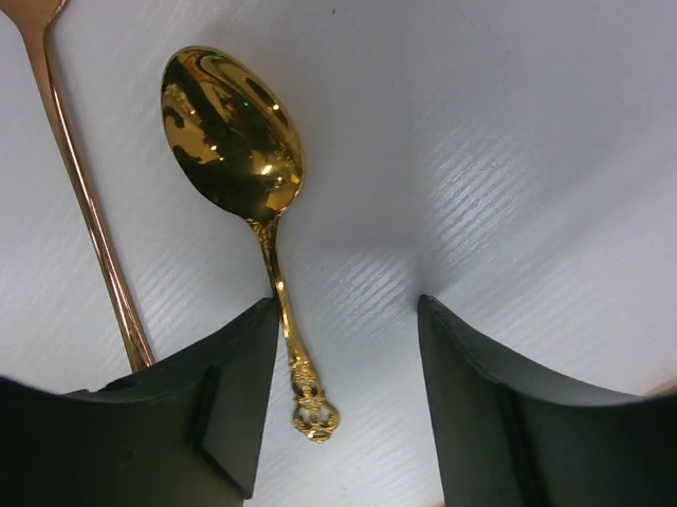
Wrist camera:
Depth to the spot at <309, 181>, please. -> It's about 12.4 cm away.
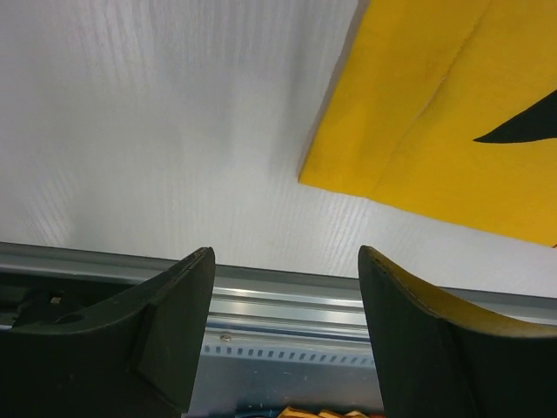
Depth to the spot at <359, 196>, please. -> It's about 19.6 cm away.
